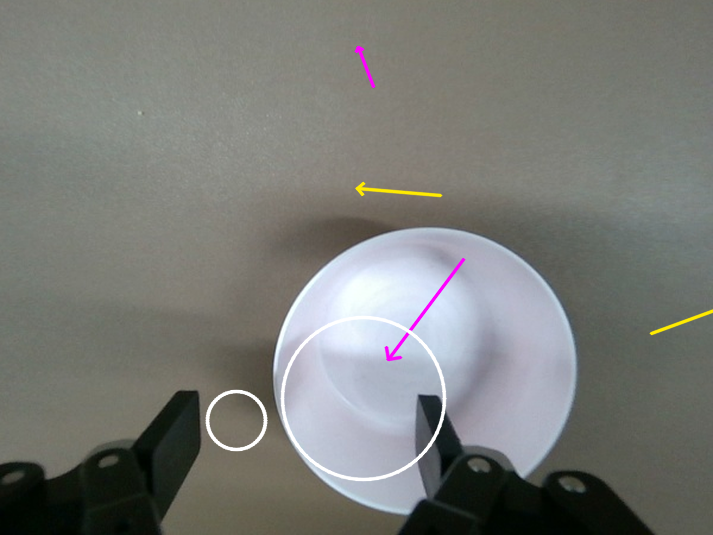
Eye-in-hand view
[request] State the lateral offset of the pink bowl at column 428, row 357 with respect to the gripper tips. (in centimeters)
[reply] It's 5.5 centimeters to the right.
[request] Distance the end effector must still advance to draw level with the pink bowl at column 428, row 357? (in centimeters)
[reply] Close to 6.2 centimeters.
